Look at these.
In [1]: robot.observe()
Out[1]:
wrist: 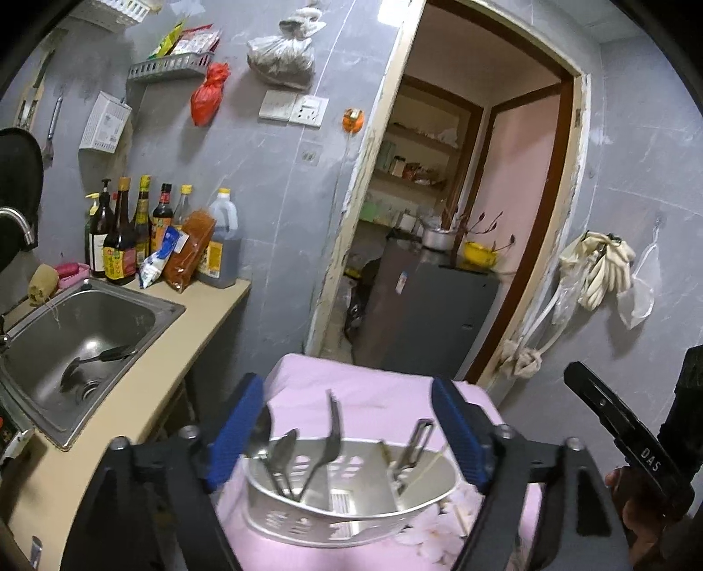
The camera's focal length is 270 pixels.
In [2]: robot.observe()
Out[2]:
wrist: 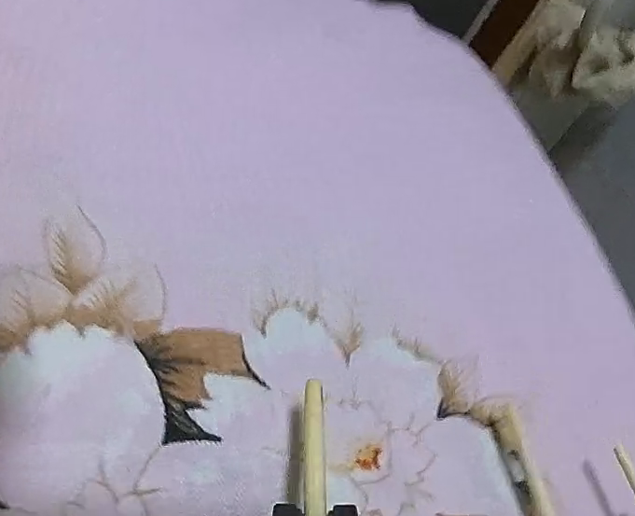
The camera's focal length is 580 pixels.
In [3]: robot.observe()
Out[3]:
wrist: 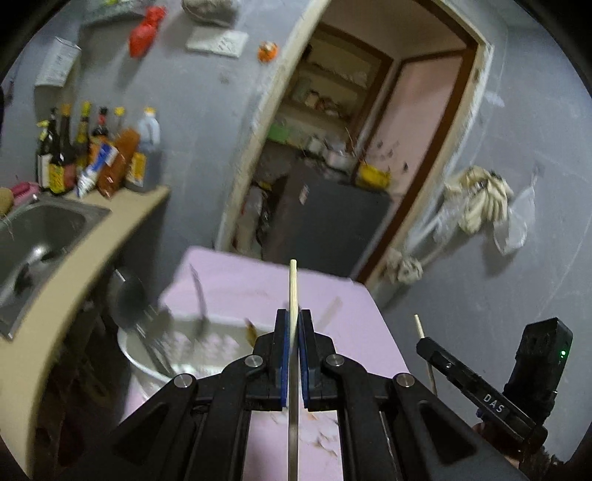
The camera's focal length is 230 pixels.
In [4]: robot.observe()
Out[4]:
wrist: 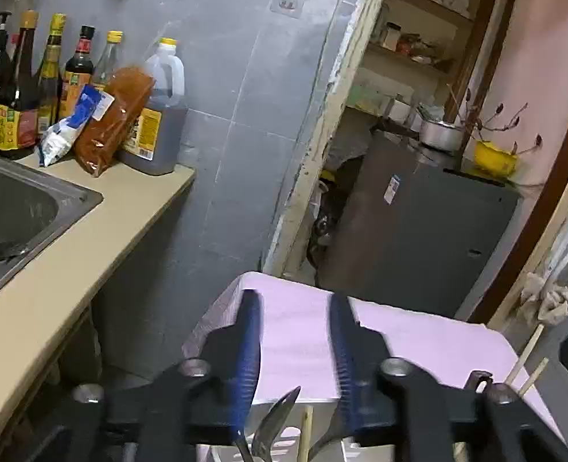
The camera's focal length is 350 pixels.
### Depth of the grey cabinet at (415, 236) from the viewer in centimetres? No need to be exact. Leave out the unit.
118

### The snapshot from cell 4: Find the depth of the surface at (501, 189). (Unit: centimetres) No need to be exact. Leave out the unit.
111

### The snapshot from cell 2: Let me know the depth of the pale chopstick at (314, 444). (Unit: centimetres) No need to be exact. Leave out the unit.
13

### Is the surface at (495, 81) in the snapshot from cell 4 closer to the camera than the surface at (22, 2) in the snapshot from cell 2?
no

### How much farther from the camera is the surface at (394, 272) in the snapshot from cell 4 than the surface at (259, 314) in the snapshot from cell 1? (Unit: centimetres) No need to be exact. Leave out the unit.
45

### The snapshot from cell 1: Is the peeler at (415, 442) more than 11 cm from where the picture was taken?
yes

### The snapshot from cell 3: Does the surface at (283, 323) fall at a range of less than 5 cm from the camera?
no

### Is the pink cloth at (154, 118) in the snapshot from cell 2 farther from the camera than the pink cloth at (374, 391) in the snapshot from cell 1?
no

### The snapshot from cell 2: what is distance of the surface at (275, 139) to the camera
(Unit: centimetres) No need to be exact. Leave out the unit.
22

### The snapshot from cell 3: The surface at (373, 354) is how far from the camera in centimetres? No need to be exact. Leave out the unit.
41

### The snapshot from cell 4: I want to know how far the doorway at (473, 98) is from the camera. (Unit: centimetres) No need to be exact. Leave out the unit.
166

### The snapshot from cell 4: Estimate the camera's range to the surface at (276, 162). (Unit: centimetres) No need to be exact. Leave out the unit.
72

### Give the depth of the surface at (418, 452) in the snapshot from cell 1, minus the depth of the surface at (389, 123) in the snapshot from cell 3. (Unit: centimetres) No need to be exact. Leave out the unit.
-117

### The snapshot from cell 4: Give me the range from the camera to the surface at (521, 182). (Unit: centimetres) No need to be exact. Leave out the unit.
117

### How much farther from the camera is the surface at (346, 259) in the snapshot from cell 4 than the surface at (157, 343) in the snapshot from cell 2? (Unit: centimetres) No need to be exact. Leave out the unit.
135

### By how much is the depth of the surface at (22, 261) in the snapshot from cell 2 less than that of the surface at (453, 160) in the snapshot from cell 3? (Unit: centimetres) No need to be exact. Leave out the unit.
56

